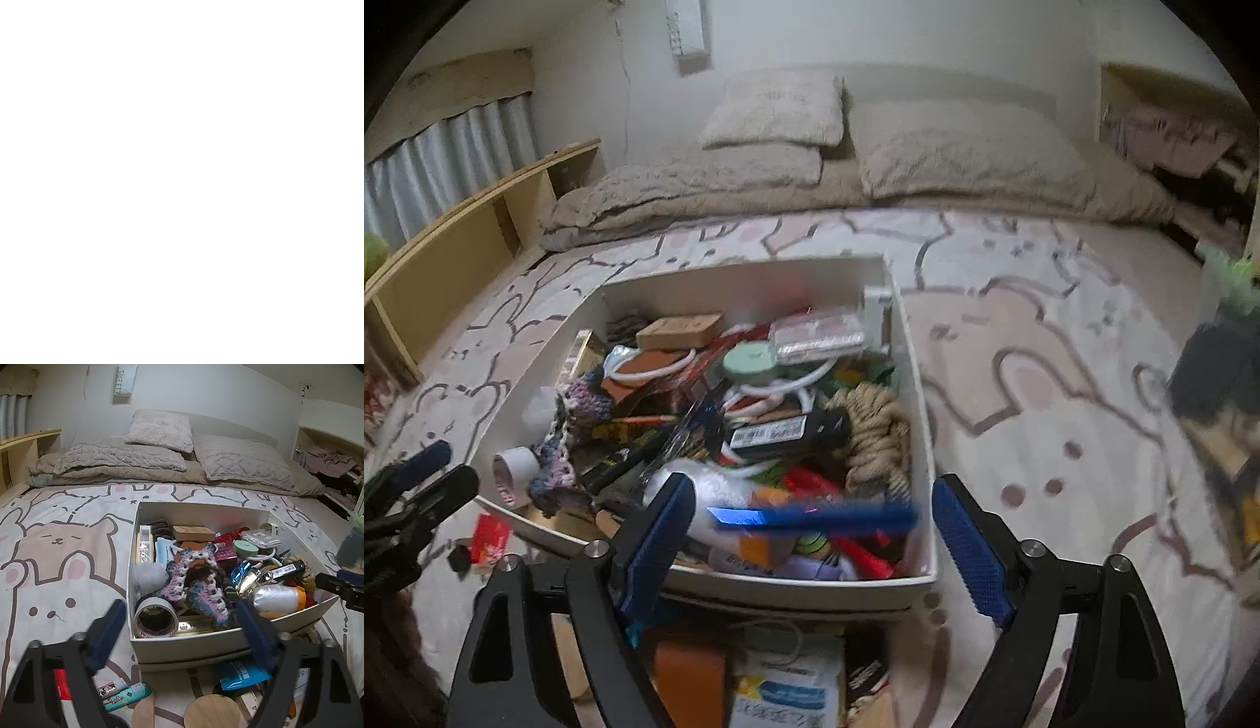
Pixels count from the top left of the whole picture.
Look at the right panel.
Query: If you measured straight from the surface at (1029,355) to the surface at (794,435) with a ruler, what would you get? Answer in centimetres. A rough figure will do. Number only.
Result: 30
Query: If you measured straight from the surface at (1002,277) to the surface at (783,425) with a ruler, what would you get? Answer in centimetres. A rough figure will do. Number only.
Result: 45
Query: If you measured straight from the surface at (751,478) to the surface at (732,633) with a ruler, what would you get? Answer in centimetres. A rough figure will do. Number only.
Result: 10
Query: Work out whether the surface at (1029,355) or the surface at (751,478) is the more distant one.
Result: surface at (1029,355)
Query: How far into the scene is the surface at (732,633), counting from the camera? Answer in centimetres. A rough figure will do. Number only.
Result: 17
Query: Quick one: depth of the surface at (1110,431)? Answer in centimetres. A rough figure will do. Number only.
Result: 24
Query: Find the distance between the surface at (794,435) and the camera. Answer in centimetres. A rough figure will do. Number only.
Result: 18
